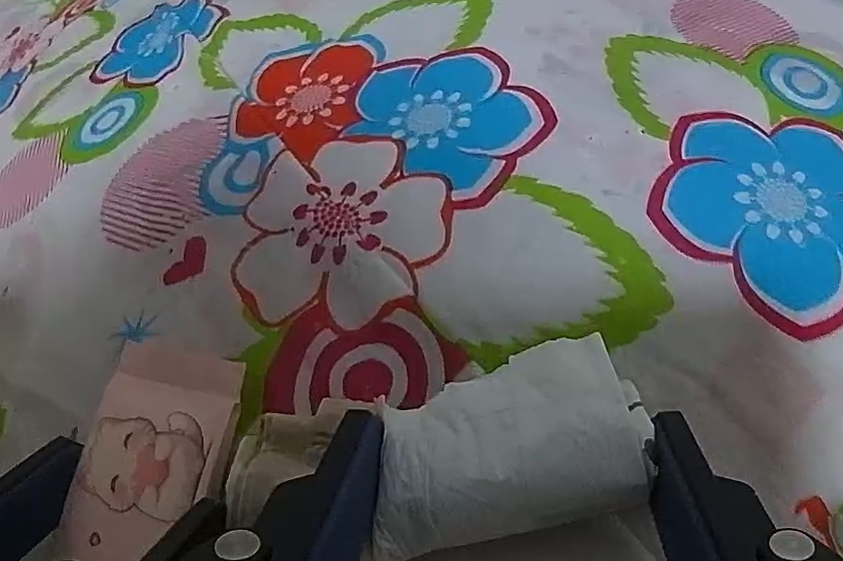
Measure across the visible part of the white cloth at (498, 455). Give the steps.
True size ≈ 3.1 cm
Edges: (480, 377), (517, 533)
Size in the image = √((517 − 480)² + (533 − 377)²) = 160 px
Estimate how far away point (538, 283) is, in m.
0.16
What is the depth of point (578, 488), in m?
0.11
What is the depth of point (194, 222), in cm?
17.7
